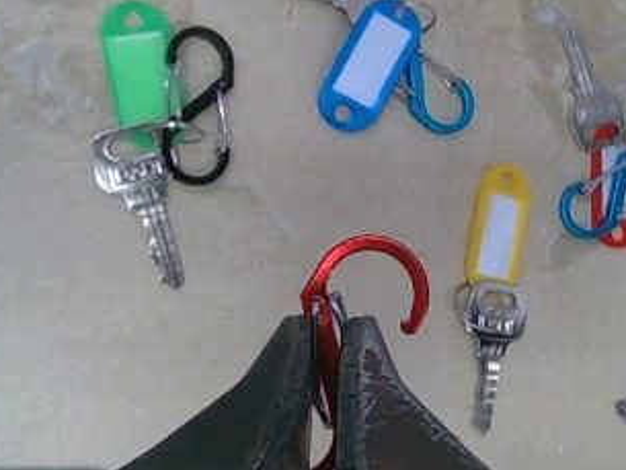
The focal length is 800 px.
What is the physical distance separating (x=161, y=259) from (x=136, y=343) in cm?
2.7

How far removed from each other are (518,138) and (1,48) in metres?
0.18

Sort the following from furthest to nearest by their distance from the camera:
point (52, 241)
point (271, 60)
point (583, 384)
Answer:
point (583, 384) → point (271, 60) → point (52, 241)

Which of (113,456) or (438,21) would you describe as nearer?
(113,456)

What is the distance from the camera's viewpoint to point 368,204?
275mm

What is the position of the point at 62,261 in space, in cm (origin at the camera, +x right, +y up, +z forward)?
(-7.5, -0.8, 24.8)

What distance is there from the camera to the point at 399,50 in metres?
0.27

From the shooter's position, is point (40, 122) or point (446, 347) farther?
point (446, 347)

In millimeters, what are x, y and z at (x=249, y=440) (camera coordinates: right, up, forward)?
(-7, -22, 87)

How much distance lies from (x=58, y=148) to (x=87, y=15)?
43mm

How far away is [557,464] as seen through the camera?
0.29 metres

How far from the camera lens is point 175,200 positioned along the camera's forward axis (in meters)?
0.26

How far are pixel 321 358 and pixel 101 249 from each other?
14.2 centimetres

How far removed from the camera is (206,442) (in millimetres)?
88

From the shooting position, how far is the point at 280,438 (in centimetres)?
8.8

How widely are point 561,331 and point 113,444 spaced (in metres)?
0.16

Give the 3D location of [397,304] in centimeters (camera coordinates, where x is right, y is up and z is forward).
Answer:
(2.9, -2.4, 27.6)

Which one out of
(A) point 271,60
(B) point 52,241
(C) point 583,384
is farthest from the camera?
(C) point 583,384

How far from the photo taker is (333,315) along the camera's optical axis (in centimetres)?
14.7

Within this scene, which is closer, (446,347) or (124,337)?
(124,337)

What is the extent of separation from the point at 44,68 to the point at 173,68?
1.53 inches

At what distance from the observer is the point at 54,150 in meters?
0.25

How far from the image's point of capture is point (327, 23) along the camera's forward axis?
10.82 inches
